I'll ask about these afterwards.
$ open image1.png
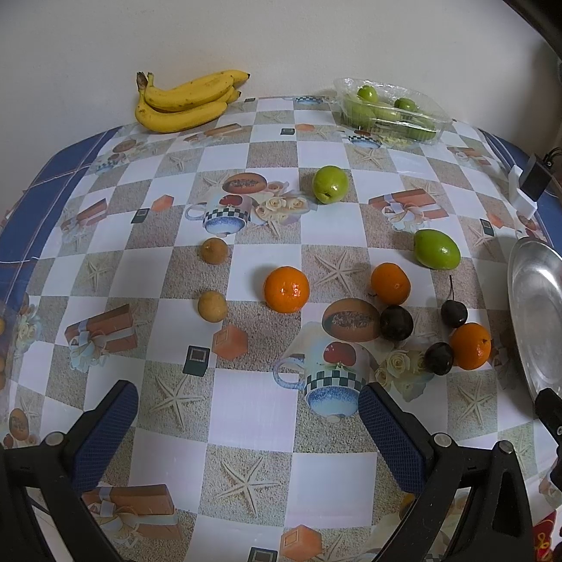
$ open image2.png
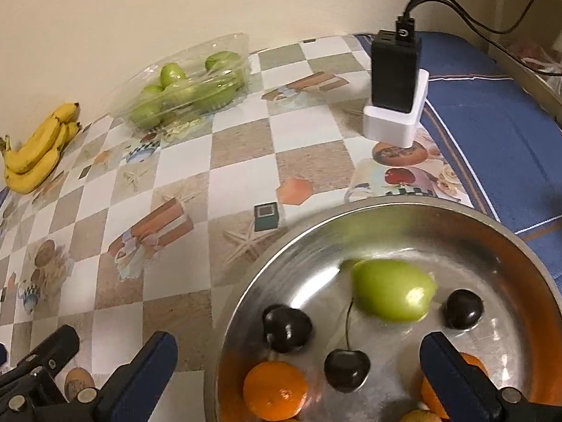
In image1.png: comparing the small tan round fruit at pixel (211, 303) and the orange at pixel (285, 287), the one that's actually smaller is the small tan round fruit.
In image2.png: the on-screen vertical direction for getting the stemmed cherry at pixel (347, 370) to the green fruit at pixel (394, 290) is up
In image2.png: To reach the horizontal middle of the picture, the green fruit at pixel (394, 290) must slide left.
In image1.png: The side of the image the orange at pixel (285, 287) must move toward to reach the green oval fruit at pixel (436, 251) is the right.
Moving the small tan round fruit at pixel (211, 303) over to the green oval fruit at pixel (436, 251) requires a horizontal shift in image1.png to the right.
